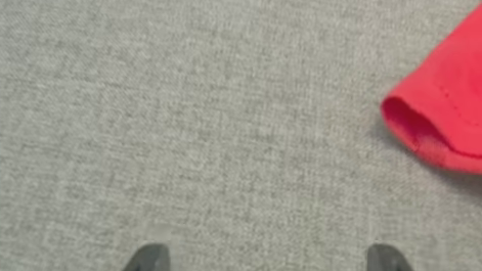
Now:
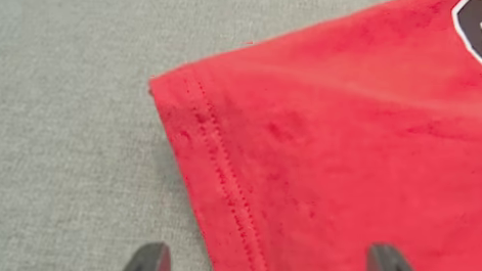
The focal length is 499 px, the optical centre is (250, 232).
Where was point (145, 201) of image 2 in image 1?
[30, 173]
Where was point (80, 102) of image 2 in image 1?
out of view
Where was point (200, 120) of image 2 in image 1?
moved
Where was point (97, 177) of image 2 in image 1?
out of view
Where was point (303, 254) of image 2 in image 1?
moved
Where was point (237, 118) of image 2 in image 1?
moved
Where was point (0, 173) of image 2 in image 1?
out of view
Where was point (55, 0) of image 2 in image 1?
out of view
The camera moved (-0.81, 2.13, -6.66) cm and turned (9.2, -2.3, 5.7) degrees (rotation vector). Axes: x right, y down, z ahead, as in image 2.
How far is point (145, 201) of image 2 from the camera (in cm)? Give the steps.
Match in image 1: (30, 173)
Lens distortion: small
With the camera's turn undone = (30, 173) rotated by (-9.2, 2.3, -5.7) degrees = (53, 274)
Parallax in x = 53 - 145 = -92 px
Pixels from centre = 53 - 250 = -197 px
Depth = (focal length * move right - pixels from centre * move ahead) / parallax = (499 * (-0.81) - (-197) * (-6.66)) / (-92) = (-404.19 - 1312.02) / (-92) = -1716.21 / (-92) = 18.7 cm
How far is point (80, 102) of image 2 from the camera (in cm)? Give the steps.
Match in image 1: out of view, so can't triangulate
Depth ≈ 22.4 cm
